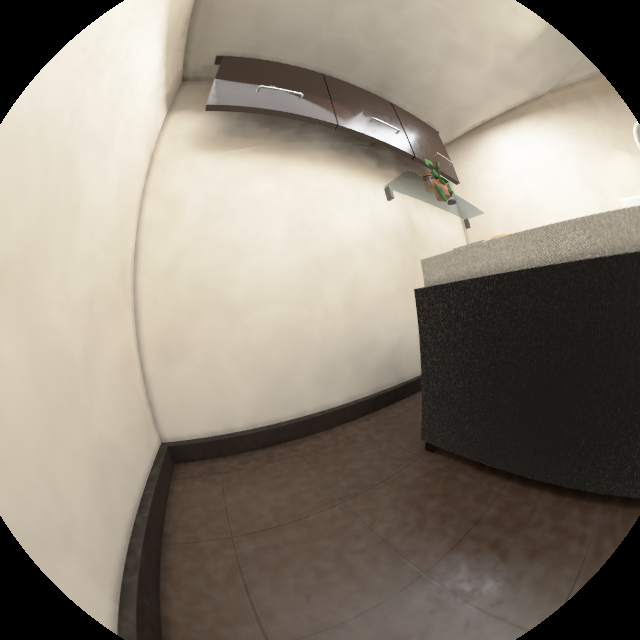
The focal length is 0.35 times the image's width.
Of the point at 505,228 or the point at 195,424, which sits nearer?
the point at 195,424

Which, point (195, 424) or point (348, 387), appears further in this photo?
point (348, 387)

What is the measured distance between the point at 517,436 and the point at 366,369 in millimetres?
1004

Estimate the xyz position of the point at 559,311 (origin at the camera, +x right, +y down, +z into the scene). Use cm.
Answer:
(63.0, -2.2, 35.3)

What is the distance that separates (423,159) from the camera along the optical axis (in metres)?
1.44

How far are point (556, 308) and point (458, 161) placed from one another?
269.0 centimetres

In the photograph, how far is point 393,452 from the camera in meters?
0.87

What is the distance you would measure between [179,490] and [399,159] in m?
2.88

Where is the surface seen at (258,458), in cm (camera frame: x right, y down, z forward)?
(-30.2, 68.1, 93.9)

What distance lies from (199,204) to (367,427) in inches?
60.92

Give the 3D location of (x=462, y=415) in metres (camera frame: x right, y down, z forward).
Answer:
(0.523, 0.350, 0.664)

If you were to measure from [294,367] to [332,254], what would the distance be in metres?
0.70

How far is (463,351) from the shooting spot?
0.66 m

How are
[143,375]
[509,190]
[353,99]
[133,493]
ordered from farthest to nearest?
[509,190] → [353,99] → [143,375] → [133,493]

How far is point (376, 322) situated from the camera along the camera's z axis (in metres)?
1.45

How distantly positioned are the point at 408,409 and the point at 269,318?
1.02 m

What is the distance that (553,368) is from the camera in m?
0.37

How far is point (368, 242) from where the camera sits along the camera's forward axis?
145.7 cm

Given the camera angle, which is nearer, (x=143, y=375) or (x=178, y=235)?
(x=143, y=375)

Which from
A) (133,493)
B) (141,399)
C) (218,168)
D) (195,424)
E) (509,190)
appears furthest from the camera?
(509,190)

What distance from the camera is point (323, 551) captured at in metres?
0.39

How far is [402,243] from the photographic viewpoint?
63.47 inches

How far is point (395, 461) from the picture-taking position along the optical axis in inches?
31.58
